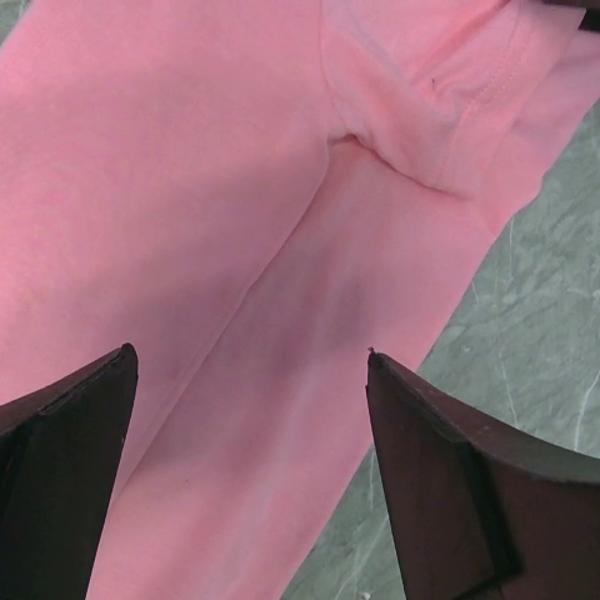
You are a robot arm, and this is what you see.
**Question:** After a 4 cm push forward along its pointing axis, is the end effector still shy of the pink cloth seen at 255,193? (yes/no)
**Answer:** Yes

